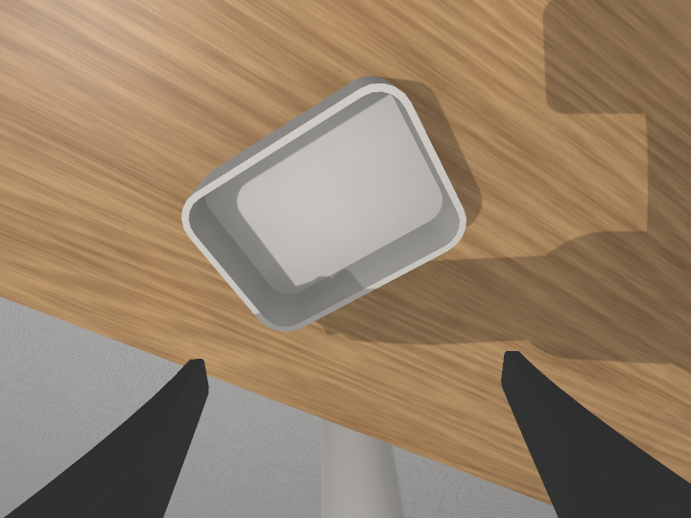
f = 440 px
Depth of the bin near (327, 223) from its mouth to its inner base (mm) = 24
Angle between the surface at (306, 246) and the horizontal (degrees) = 0
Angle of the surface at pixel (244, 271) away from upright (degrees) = 0
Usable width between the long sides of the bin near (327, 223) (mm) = 59
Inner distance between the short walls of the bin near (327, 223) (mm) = 81
